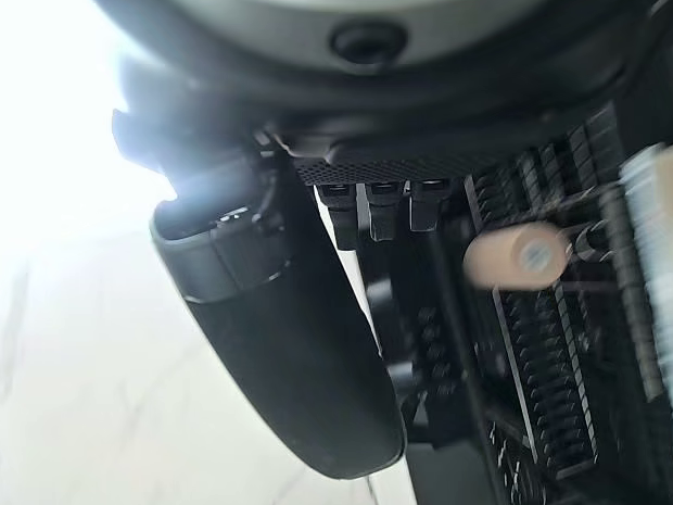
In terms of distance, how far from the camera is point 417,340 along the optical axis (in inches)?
16.20

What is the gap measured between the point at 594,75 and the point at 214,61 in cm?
5.2

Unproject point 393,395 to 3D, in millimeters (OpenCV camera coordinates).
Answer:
(15, 39, 86)

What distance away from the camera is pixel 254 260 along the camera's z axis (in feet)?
0.19

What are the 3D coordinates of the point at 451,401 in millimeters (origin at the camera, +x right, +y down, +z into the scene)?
(146, 191, 408)

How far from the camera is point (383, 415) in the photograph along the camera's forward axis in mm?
78

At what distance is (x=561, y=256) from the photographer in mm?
378

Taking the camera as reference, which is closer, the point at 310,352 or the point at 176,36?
the point at 176,36

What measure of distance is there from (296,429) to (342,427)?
0.01m

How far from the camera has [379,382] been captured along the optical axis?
7.5 cm

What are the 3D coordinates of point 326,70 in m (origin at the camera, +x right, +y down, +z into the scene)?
(-0.001, -0.024, 0.044)

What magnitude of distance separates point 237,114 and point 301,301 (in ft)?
0.11

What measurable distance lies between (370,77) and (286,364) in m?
0.05

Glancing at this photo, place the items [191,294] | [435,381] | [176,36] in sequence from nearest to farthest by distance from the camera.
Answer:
[176,36]
[191,294]
[435,381]

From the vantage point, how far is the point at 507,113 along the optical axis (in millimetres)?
51

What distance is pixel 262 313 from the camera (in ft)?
0.20

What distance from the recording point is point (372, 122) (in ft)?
0.17

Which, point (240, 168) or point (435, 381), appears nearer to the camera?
point (240, 168)

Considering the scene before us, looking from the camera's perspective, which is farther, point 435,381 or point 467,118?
point 435,381

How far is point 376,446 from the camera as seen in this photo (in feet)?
0.26

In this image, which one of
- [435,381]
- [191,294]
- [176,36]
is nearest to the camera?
[176,36]

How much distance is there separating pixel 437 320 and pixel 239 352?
0.39 meters

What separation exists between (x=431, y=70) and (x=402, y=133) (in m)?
0.01
